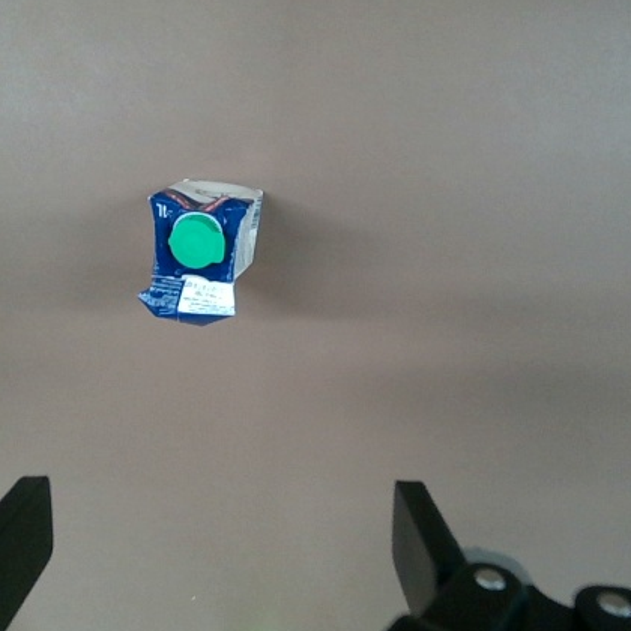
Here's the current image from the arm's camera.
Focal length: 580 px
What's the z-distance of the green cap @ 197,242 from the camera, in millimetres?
357
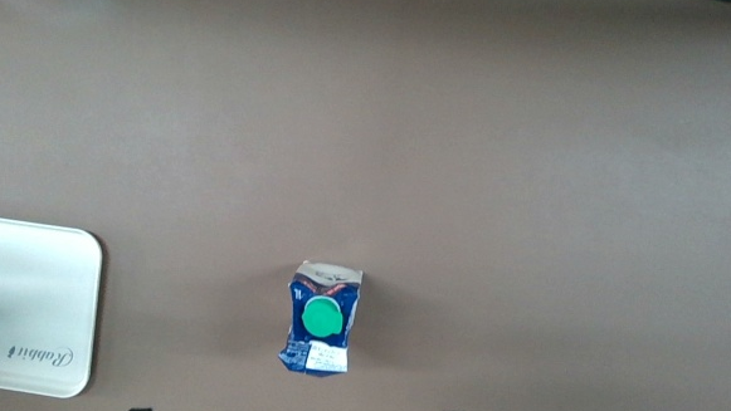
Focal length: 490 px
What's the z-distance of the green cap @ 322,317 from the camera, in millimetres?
420
